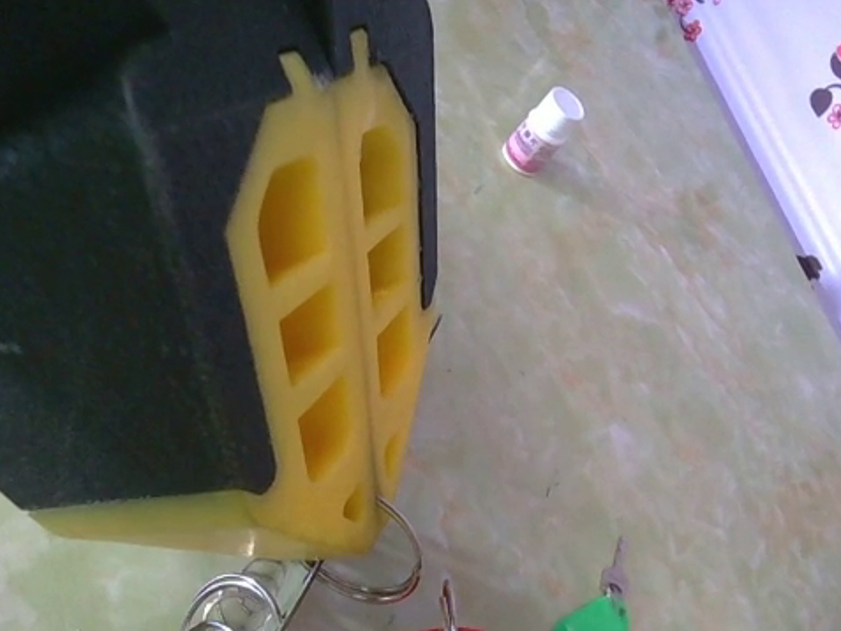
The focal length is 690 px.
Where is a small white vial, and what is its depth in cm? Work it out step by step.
Location: (545, 131)
Edges: (511, 168), (574, 96)
Size in the image = sqrt((574 - 511)^2 + (168 - 96)^2) = 96 px
Actual size ≈ 5.7 cm
Distance = focal length * actual size / size in the image = 690 * 5.7 / 96 = 41.0 cm
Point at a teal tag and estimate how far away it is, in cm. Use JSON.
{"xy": [591, 626], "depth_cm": 32.3}
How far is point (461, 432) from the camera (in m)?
0.338
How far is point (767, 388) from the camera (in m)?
0.493
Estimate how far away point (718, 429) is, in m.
0.443
